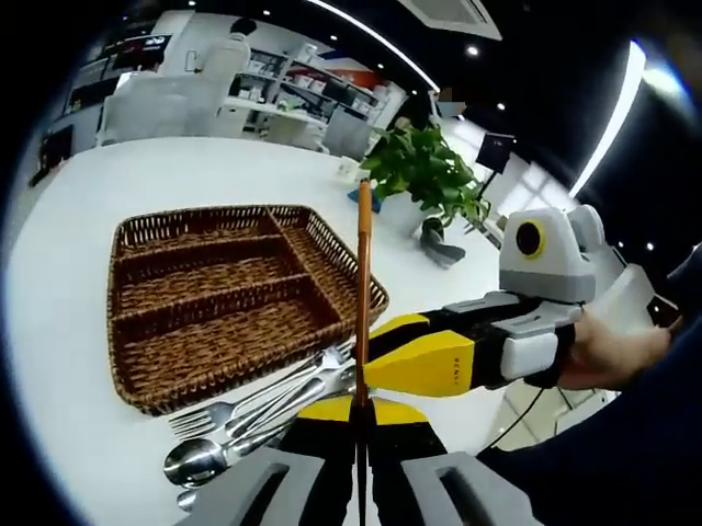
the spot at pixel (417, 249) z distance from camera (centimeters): 65.8
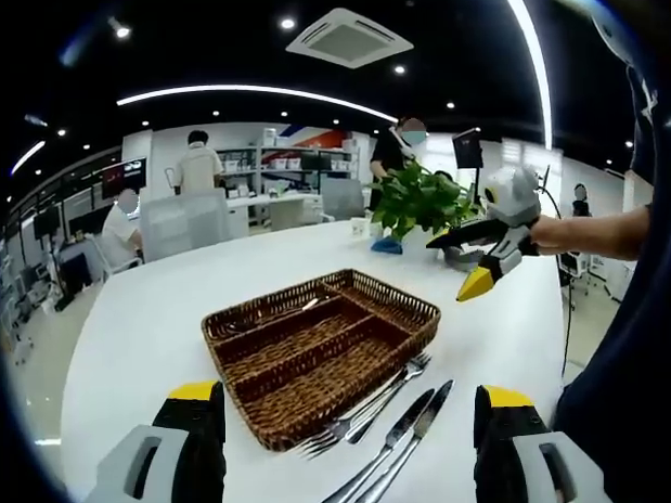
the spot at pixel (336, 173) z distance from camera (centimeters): 555.1
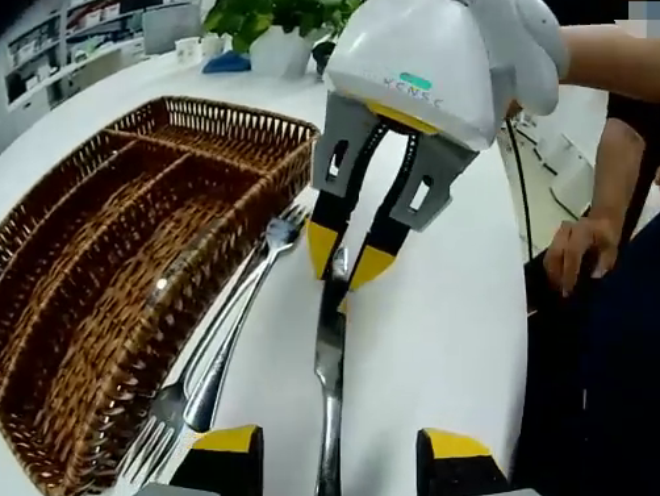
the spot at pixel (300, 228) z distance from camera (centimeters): 23.0
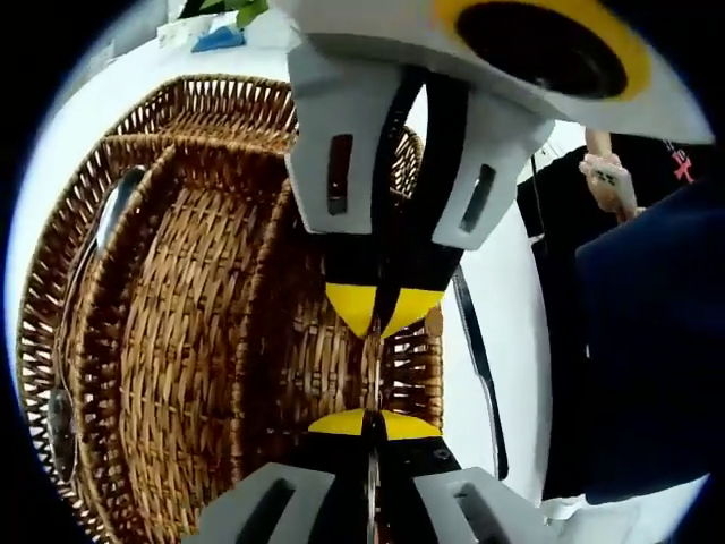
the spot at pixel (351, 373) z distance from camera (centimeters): 13.3
